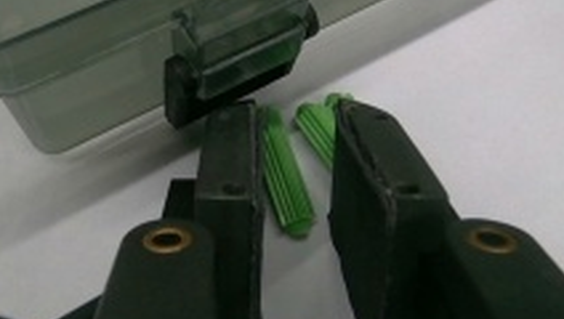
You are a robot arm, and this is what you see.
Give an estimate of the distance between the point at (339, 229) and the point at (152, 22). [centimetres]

around 4.3 cm

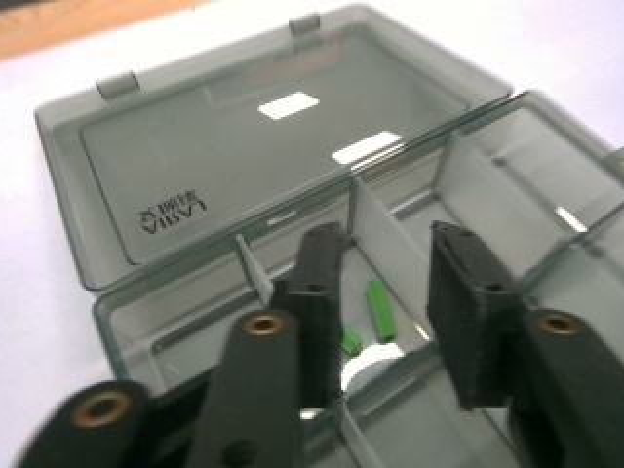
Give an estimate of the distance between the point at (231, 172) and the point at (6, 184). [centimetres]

around 10.7 cm

